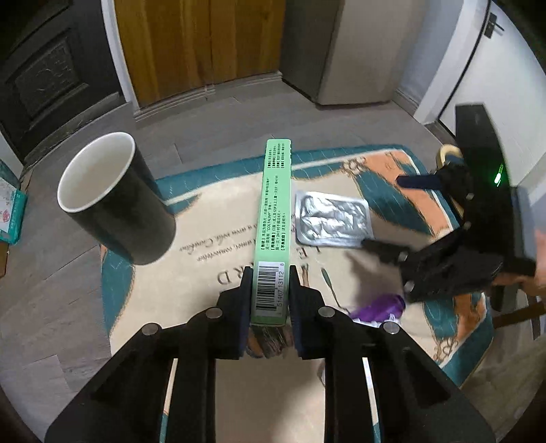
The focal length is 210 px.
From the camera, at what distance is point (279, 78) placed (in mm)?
780

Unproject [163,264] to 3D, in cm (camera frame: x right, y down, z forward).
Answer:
(-11.2, 4.3, 19.7)

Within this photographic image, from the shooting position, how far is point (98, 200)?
102mm

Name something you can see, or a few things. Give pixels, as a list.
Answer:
- wooden door (201, 44)

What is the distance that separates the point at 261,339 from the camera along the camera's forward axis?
0.571ft

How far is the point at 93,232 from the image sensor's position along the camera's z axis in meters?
0.123

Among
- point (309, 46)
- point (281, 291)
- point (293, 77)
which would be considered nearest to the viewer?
point (281, 291)

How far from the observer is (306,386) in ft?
0.496

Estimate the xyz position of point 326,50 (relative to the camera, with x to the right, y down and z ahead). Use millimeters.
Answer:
(196, -605, 527)

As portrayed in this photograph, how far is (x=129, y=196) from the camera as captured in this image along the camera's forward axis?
126mm

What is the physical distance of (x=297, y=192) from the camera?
0.251 m

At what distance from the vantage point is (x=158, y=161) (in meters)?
0.568

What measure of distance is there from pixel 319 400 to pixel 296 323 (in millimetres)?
149

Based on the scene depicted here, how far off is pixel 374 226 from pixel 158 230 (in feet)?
0.801

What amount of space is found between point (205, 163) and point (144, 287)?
46.1 centimetres

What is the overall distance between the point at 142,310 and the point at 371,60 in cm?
100.2

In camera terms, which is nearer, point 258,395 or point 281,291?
point 281,291

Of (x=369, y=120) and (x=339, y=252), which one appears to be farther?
(x=369, y=120)
